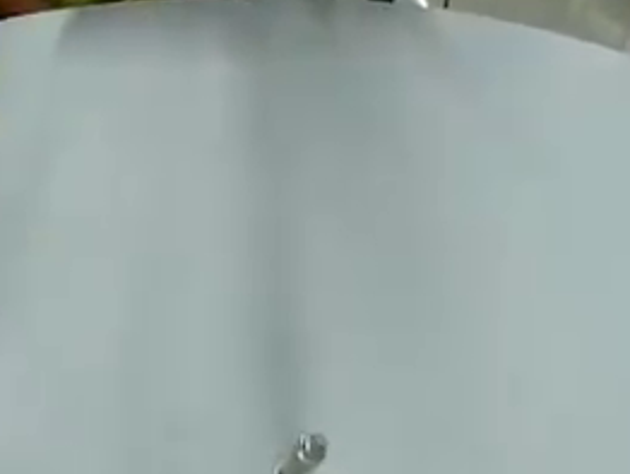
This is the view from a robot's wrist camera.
Please determine whether point (462, 75) is closer to the camera than point (354, 313).
No
Please determine whether point (359, 51) is closer to the camera than point (275, 215).
No
Please determine whether point (407, 27) is closer to the camera than point (152, 128).
No
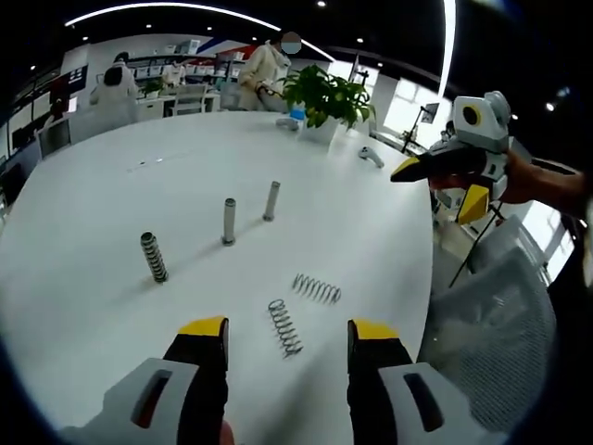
Please determine whether point (231, 216) is closer to the camera than point (253, 371).
No
Please determine whether point (392, 242) is closer to the camera than point (435, 353).
No
Please determine whether point (212, 324) is closer to the camera than point (265, 154).
Yes
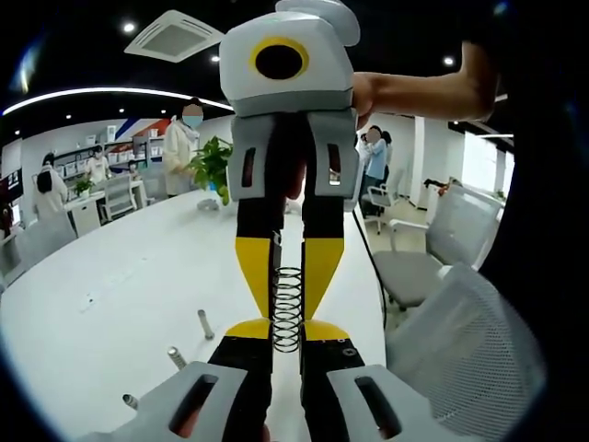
Please determine whether point (181, 210) is closer to the camera than point (396, 80).
No
Please determine whether point (398, 149) is closer to the camera than point (353, 196).
No
Please determine whether point (319, 180) is closer to the camera than point (167, 100).
Yes
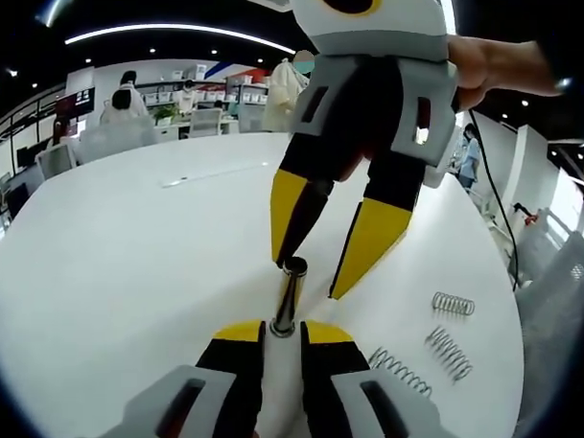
Please determine whether point (203, 149) is closer to the camera than point (327, 184).
No
Please determine whether point (169, 123) is closer to the camera than point (206, 274).
No
Please determine whether point (254, 72) is closer to the camera than point (296, 395).
No
